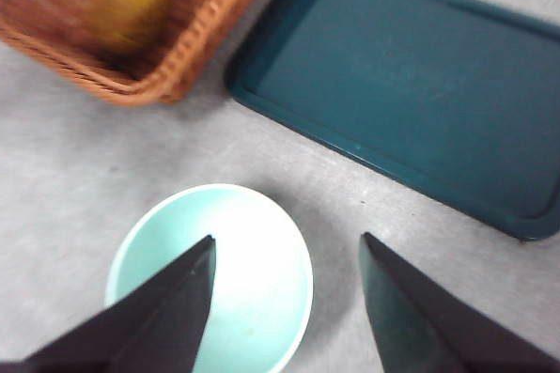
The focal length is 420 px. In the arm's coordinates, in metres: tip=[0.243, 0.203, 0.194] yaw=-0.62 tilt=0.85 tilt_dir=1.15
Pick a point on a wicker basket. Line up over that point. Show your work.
Wicker basket: pixel (67, 36)
Spot straight below the gripper: (344, 307)
Gap right in the image ≈ -0.233 m
Gap up in the image ≈ 0.230 m
Image right, in the arm's axes = (cos(yaw), sin(yaw)) = (cos(-0.62), sin(-0.62)) = (0.814, -0.581)
Image up, in the arm's axes = (-sin(yaw), cos(yaw)) = (0.581, 0.814)
Move = gap right × image right + gap up × image up = -0.233 × (0.814, -0.581) + 0.230 × (0.581, 0.814) = (-0.056, 0.323) m
Target = tip + move = (0.243, 0.203) + (-0.056, 0.323) = (0.187, 0.526) m
Distance to move = √((-0.056)² + 0.323²) = 0.328 m
Lined up already (within 0.02 m)? 0.328 ≥ 0.02, so no
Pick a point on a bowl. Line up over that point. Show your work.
Bowl: pixel (256, 284)
Spot straight below the gripper: (344, 307)
Gap right in the image ≈ -0.058 m
Gap up in the image ≈ 0.015 m
Image right, in the arm's axes = (cos(yaw), sin(yaw)) = (cos(-0.62), sin(-0.62)) = (0.814, -0.581)
Image up, in the arm's axes = (-sin(yaw), cos(yaw)) = (0.581, 0.814)
Move = gap right × image right + gap up × image up = -0.058 × (0.814, -0.581) + 0.015 × (0.581, 0.814) = (-0.038, 0.046) m
Target = tip + move = (0.243, 0.203) + (-0.038, 0.046) = (0.205, 0.249) m
Distance to move = √((-0.038)² + 0.046²) = 0.060 m
Lined up already (within 0.02 m)? 0.060 ≥ 0.02, so no
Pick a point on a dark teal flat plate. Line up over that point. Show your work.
Dark teal flat plate: pixel (410, 81)
Spot straight below the gripper: (344, 307)
Gap right in the image ≈ 0.061 m
Gap up in the image ≈ 0.161 m
Image right, in the arm's axes = (cos(yaw), sin(yaw)) = (cos(-0.62), sin(-0.62)) = (0.814, -0.581)
Image up, in the arm's axes = (-sin(yaw), cos(yaw)) = (0.581, 0.814)
Move = gap right × image right + gap up × image up = 0.061 × (0.814, -0.581) + 0.161 × (0.581, 0.814) = (0.143, 0.096) m
Target = tip + move = (0.243, 0.203) + (0.143, 0.096) = (0.386, 0.299) m
Distance to move = √(0.143² + 0.096²) = 0.172 m
Lined up already (within 0.02 m)? 0.172 ≥ 0.02, so no
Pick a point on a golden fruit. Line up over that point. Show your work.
Golden fruit: pixel (129, 7)
Spot straight below the gripper: (344, 307)
Gap right in the image ≈ -0.150 m
Gap up in the image ≈ 0.216 m
Image right, in the arm's axes = (cos(yaw), sin(yaw)) = (cos(-0.62), sin(-0.62)) = (0.814, -0.581)
Image up, in the arm's axes = (-sin(yaw), cos(yaw)) = (0.581, 0.814)
Move = gap right × image right + gap up × image up = -0.150 × (0.814, -0.581) + 0.216 × (0.581, 0.814) = (0.003, 0.263) m
Target = tip + move = (0.243, 0.203) + (0.003, 0.263) = (0.246, 0.466) m
Distance to move = √(0.003² + 0.263²) = 0.263 m
Lined up already (within 0.02 m)? 0.263 ≥ 0.02, so no
